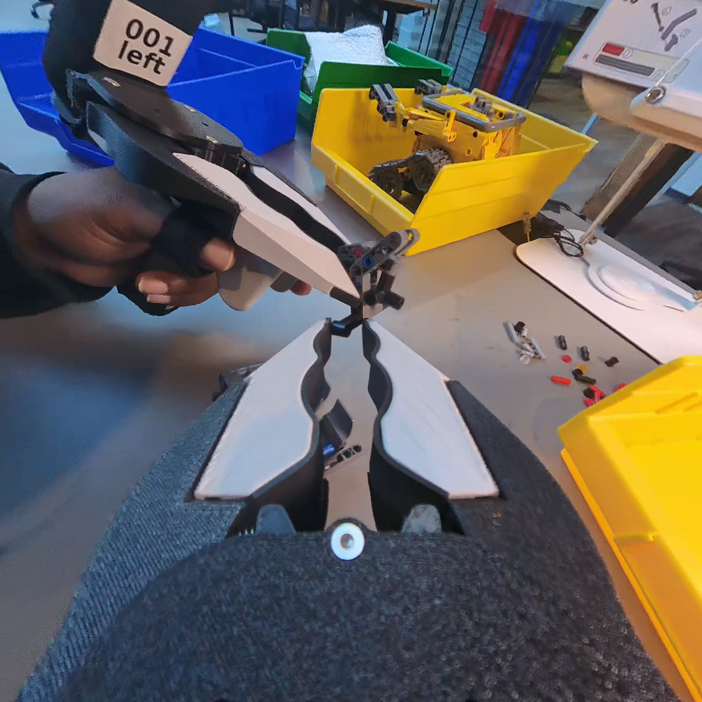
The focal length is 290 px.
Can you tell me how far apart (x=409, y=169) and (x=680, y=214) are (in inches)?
135.35

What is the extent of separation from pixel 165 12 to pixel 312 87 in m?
0.544

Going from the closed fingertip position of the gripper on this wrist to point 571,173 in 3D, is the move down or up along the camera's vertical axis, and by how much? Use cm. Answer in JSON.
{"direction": "up", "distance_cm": 158.3}

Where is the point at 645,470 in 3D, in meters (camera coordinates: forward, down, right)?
(0.216, 0.088, 0.216)

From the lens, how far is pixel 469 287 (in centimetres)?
32.5

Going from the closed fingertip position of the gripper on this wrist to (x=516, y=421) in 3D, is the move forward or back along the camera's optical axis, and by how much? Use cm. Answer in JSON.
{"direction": "forward", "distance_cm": 7.7}

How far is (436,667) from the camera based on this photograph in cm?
3.9

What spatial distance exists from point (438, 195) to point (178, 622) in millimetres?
322

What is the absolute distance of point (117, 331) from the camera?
231mm

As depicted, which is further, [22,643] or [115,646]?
[22,643]

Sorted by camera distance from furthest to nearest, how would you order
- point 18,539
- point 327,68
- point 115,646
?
point 327,68 > point 18,539 > point 115,646

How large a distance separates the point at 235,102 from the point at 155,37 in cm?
26.8

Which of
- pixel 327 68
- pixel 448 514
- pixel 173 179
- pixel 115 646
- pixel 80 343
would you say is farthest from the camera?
pixel 327 68

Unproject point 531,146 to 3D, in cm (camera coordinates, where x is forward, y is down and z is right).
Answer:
(42.4, -29.4, 26.0)

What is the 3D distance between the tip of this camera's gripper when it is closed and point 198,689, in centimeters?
13.0

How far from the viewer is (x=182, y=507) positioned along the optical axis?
60 mm

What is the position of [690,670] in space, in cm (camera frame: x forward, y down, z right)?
(13.1, 14.2, 15.1)

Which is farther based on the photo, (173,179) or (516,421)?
(516,421)

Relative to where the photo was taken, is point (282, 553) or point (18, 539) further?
point (18, 539)

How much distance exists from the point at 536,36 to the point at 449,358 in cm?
519.4

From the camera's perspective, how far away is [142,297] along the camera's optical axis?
0.643 ft

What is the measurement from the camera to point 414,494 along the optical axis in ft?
0.223

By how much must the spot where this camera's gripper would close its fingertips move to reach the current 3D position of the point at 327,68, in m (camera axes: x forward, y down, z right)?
(0.292, -0.411, -0.035)

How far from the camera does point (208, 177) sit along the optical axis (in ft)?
0.421

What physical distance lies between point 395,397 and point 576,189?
3.250 metres

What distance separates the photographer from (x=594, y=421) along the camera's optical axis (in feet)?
0.577

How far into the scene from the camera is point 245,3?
12.452 feet
